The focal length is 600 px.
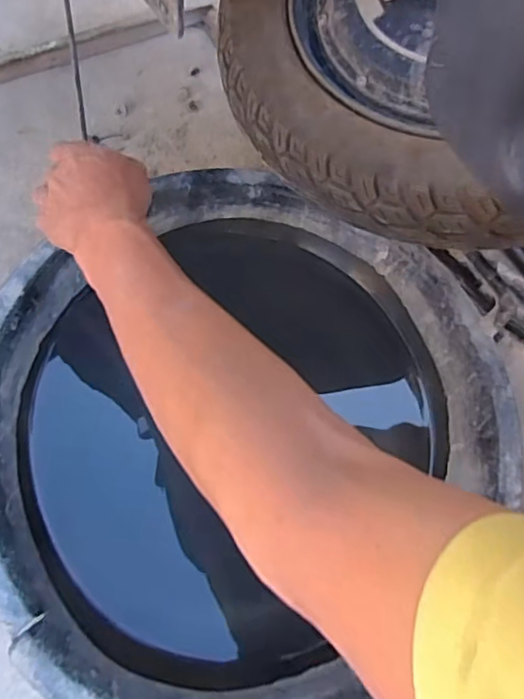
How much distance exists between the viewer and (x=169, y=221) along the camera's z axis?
584 mm

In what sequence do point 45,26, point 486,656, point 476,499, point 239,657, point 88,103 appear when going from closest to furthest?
1. point 486,656
2. point 476,499
3. point 239,657
4. point 88,103
5. point 45,26

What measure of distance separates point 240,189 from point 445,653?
462 millimetres

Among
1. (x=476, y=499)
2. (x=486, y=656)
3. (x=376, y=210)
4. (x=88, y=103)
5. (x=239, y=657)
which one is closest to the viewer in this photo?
(x=486, y=656)

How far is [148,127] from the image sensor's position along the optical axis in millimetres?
741

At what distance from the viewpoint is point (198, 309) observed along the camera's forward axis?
32.0 centimetres

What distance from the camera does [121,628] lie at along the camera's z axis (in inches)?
19.45

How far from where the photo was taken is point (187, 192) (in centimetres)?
56.3

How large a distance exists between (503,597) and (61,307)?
0.466 metres

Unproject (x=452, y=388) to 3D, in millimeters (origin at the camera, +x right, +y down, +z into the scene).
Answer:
(169, 30, 574)

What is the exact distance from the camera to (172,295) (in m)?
0.326

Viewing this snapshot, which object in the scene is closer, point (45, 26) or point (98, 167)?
point (98, 167)

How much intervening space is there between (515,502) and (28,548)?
0.377 metres

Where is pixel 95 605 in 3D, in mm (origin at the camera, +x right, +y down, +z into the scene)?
(-135, 199, 499)

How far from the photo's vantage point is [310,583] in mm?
229

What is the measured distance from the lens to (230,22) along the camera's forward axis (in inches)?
17.39

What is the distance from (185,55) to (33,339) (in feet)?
1.601

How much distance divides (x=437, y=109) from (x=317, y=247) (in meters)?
0.365

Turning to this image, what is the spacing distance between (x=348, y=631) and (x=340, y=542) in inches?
1.05

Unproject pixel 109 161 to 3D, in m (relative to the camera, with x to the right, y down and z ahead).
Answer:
(-0.117, -0.145, 0.435)

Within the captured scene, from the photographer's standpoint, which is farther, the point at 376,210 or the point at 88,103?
the point at 88,103

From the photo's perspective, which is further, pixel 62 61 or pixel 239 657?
pixel 62 61

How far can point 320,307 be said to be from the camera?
64.8 centimetres
